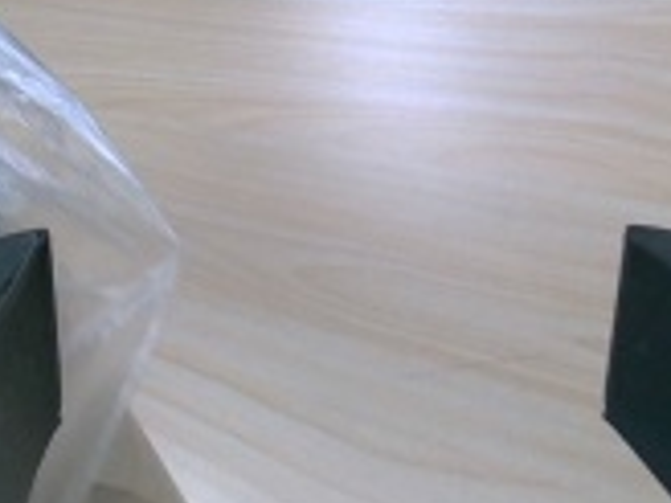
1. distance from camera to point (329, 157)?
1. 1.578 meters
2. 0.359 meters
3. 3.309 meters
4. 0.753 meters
2. 0.359 meters
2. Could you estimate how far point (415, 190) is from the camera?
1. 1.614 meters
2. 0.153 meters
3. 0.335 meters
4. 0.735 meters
3. 0.335 meters
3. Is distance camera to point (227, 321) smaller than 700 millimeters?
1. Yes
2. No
1. Yes
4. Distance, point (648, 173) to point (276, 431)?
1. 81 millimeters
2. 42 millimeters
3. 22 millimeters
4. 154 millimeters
4. 154 millimeters
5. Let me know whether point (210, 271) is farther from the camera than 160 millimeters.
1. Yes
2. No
1. Yes
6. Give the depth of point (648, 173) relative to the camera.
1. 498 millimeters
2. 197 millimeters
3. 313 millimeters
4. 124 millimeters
3. 313 millimeters
